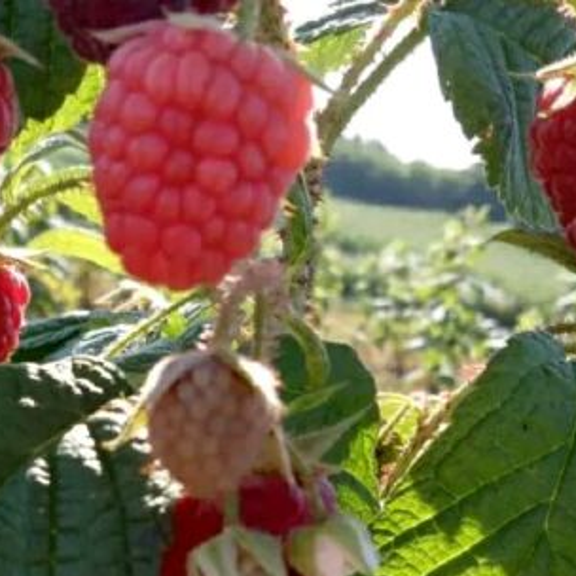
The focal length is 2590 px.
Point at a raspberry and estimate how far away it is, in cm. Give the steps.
Position in the image: (196, 150)
Edges: (160, 283), (226, 33)
Size in pixels = sqrt((226 - 160)^2 + (283 - 33)^2) = 259 px
True size ≈ 2.4 cm
Depth = focal length * true size / size in pixels = 2590 * 2.4 / 259 = 24.0 cm
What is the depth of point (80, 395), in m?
0.28
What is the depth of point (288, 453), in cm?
26.1
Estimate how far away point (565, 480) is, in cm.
29.3
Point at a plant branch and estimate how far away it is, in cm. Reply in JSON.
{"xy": [29, 205], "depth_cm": 31.5}
